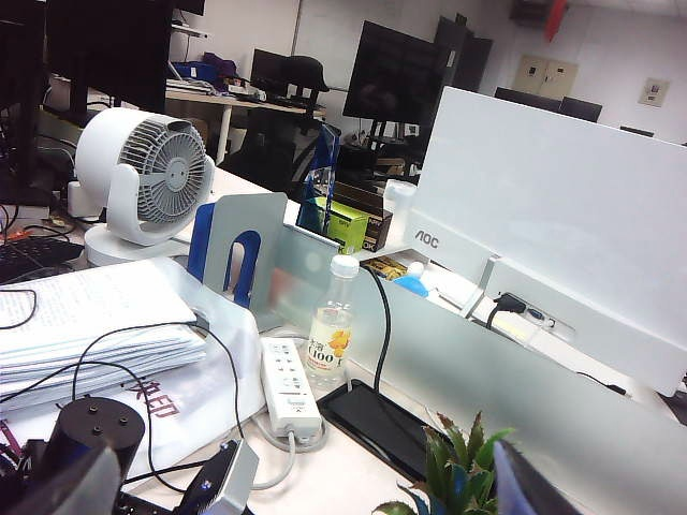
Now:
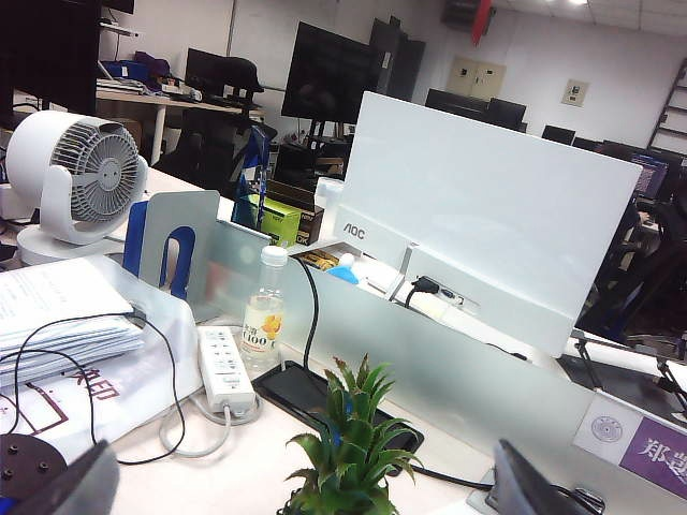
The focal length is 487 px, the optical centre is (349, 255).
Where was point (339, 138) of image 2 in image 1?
[400, 139]
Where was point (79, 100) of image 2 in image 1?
[150, 99]
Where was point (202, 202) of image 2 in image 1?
[269, 205]
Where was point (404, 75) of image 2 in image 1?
[468, 74]
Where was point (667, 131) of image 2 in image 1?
out of view
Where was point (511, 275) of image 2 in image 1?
[615, 297]
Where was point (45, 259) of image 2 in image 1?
[111, 259]
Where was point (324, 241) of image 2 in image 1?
[392, 248]
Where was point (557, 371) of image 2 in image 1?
[662, 409]
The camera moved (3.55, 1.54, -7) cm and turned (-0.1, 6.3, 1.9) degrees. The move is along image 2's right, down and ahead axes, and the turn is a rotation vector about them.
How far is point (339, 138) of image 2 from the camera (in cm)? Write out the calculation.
Match in image 1: (400, 139)
Lens distortion: small
Corrected for the turn = (400, 139) rotated by (0.1, -6.3, -1.9) degrees = (342, 138)
Parallax in x = 342 − 339 = 3 px, too small to triangulate
Depth ≈ 560.1 cm
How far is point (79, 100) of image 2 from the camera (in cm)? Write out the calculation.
Match in image 1: (150, 99)
Lens distortion: small
Corrected for the turn = (150, 99) rotated by (0.1, -6.3, -1.9) degrees = (79, 98)
Parallax in y = 98 − 100 = -2 px, too small to triangulate
Depth ≈ 122.8 cm
